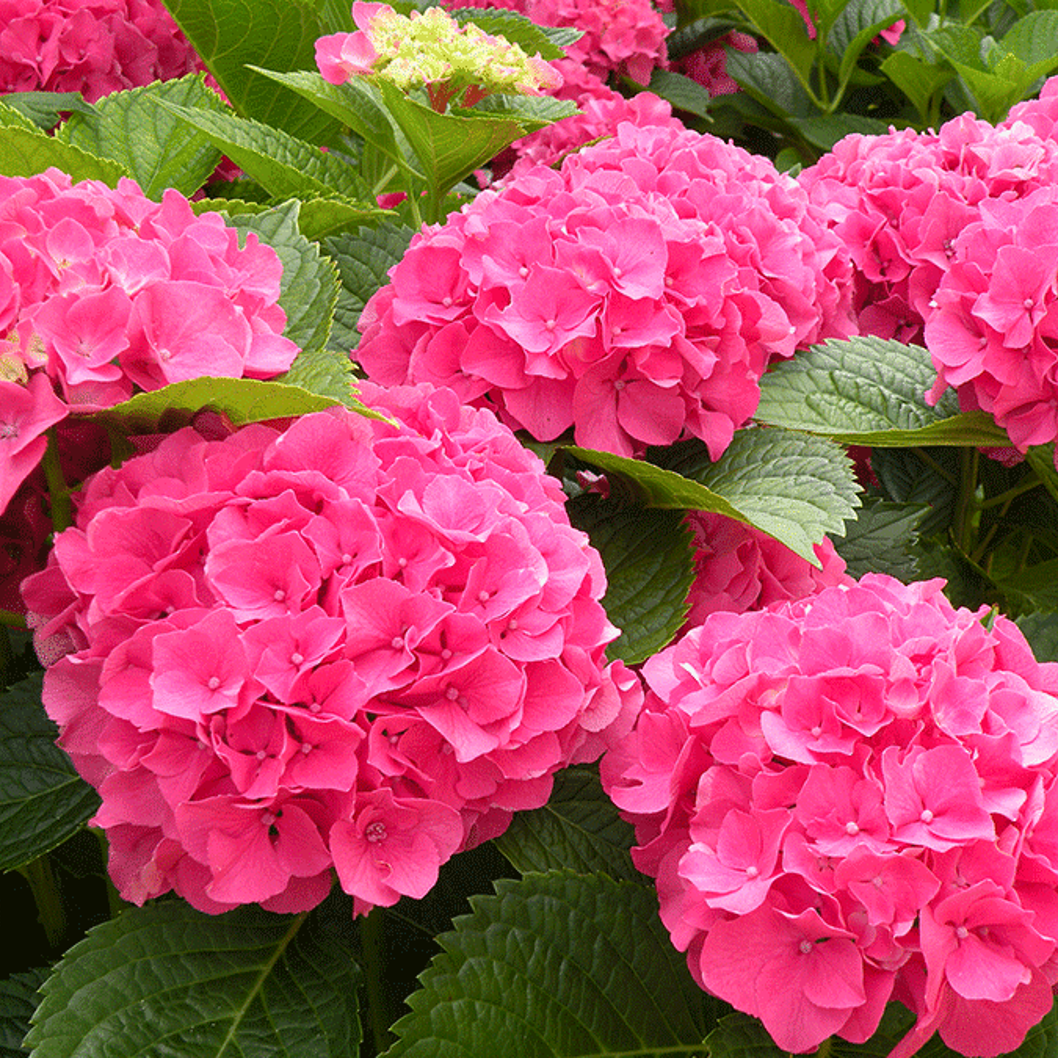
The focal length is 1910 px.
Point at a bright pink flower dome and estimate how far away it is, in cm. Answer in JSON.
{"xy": [325, 654], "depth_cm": 53.6}
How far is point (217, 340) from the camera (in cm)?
55.9
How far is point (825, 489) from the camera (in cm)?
65.1
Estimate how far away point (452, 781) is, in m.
0.56
